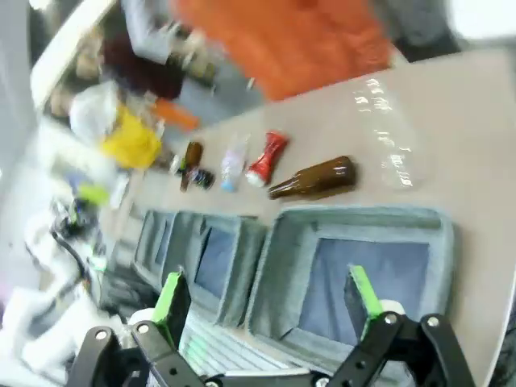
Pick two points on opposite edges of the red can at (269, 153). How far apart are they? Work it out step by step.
Real size ≈ 12.8 cm
Edge pixels: (255, 183), (279, 133)
Size in pixels = sqrt((279 - 255)^2 + (183 - 133)^2) = 55 px
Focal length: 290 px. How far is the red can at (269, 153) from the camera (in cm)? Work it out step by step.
Depth = focal length * real size / size in pixels = 290 * 12.8 / 55 = 67.5 cm
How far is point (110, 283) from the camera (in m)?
2.223
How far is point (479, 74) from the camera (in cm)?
35.8
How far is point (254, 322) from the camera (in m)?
0.447
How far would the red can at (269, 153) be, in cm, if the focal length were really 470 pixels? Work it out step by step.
Depth = focal length * real size / size in pixels = 470 * 12.8 / 55 = 109.4 cm
